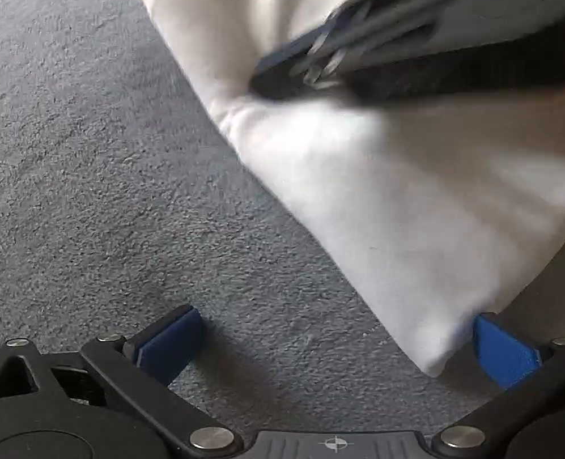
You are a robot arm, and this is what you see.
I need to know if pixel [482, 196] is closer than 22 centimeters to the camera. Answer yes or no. yes
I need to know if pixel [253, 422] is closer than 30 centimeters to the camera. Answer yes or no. yes
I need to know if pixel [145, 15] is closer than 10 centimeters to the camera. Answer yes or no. no
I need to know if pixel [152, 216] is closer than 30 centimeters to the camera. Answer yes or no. yes
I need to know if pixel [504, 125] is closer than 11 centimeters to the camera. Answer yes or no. no
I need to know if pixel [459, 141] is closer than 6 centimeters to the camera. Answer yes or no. no
